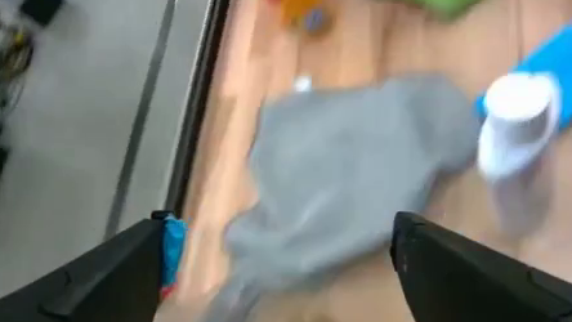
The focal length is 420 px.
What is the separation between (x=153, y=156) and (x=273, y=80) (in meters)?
1.415

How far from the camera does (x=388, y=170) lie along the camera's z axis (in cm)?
37.6

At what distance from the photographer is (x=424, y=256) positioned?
9.3 cm

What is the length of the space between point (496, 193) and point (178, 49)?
6.308 feet

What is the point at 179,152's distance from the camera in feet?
1.712

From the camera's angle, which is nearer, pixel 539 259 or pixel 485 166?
pixel 485 166

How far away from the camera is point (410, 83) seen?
16.03 inches

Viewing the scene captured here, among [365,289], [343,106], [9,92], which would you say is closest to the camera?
[365,289]

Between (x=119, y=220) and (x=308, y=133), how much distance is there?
1.548 m

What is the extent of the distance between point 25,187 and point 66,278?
2.552 metres

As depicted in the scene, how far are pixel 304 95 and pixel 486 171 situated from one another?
263 millimetres

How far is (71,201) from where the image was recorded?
6.440 ft

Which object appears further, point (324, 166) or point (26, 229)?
point (26, 229)

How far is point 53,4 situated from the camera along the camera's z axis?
262.7 centimetres

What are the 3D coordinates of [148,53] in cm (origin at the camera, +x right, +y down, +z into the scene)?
(-70.7, -55.4, 208.0)

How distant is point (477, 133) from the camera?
371 mm

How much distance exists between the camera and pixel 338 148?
0.425 meters

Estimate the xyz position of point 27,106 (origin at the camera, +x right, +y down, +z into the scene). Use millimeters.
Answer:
(-1623, -344, 2457)

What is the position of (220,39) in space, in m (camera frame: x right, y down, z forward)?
(-0.094, -0.174, 0.587)

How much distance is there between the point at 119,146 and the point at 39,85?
1.010 meters

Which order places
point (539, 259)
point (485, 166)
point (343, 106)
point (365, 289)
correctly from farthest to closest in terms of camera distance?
1. point (343, 106)
2. point (365, 289)
3. point (539, 259)
4. point (485, 166)

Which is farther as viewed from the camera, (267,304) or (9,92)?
(9,92)

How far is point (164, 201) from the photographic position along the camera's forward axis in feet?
1.647
